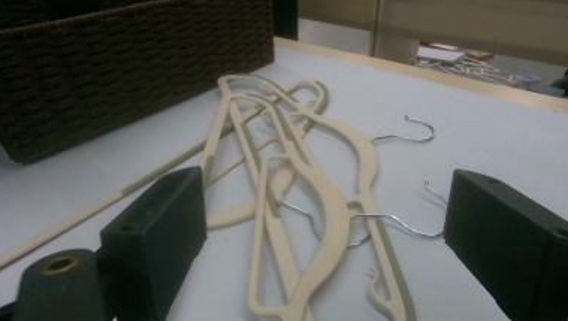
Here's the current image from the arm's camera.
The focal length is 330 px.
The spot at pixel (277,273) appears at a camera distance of 21.9 centimeters.
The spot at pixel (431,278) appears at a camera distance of 20.4 centimeters.
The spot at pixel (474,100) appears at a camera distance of 37.9 centimeters.
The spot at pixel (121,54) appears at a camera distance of 36.4 centimeters.
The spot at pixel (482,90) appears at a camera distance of 39.9 centimeters.
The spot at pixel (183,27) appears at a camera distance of 39.8 centimeters.
